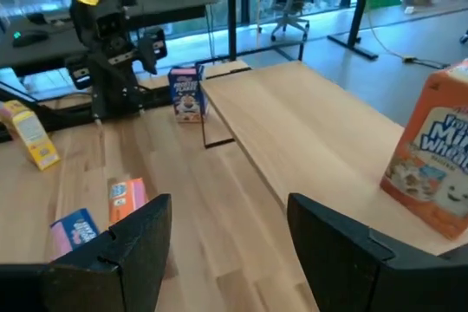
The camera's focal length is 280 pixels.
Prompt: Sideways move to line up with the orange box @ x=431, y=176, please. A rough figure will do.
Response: right 17 centimetres

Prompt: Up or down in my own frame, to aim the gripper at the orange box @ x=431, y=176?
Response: down

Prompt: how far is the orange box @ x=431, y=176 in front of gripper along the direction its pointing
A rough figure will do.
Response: approx. 11 centimetres

